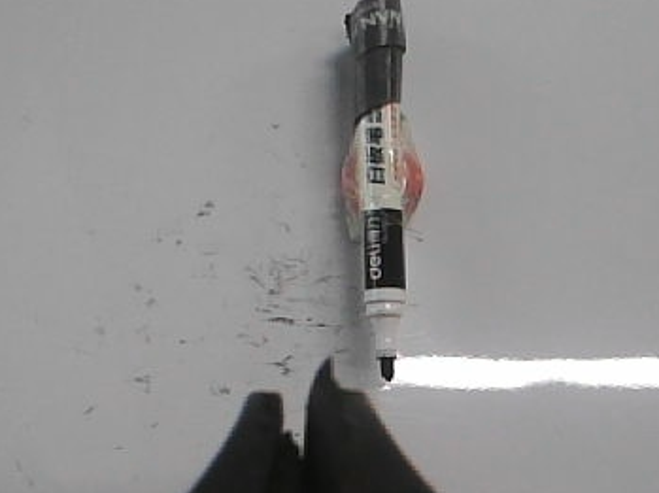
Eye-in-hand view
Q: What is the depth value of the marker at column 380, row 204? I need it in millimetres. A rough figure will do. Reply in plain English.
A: The marker at column 380, row 204 sits 320 millimeters from the camera.
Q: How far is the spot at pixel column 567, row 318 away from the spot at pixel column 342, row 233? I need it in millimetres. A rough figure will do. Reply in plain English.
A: The vector from the spot at pixel column 567, row 318 to the spot at pixel column 342, row 233 has a length of 87 millimeters.
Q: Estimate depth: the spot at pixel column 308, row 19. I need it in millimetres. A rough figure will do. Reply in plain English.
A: The estimated depth of the spot at pixel column 308, row 19 from the camera is 359 millimeters.
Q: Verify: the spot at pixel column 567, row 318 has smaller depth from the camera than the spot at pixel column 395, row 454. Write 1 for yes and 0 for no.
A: 0
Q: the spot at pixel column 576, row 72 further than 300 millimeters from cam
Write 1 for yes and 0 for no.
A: 1
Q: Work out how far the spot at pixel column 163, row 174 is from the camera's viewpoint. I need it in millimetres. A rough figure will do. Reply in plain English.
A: Along the camera's viewing axis, the spot at pixel column 163, row 174 is 347 millimeters out.
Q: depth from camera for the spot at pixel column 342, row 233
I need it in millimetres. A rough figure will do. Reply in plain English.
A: Along the camera's viewing axis, the spot at pixel column 342, row 233 is 345 millimeters out.
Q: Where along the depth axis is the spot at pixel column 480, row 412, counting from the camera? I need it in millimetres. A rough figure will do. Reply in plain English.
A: The camera sees the spot at pixel column 480, row 412 at a depth of 332 millimeters.
